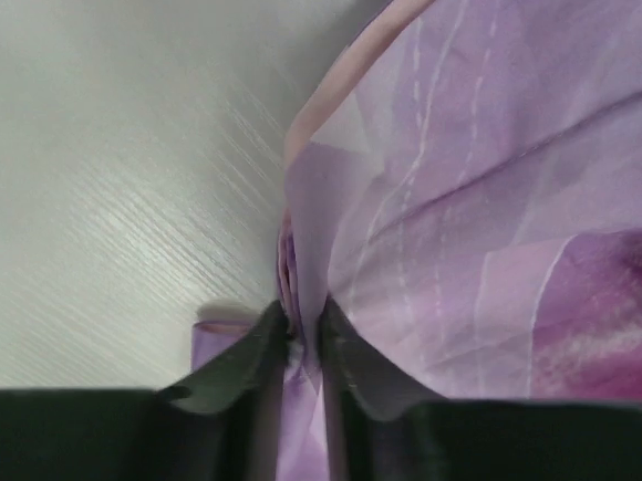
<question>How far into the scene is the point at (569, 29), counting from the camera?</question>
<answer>approximately 0.104m</answer>
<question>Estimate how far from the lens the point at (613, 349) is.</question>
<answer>approximately 0.155m</answer>
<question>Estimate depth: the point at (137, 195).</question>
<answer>approximately 0.118m</answer>
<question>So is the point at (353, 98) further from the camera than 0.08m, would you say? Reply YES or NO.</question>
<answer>YES</answer>
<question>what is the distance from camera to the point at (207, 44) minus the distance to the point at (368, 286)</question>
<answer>approximately -0.038m</answer>
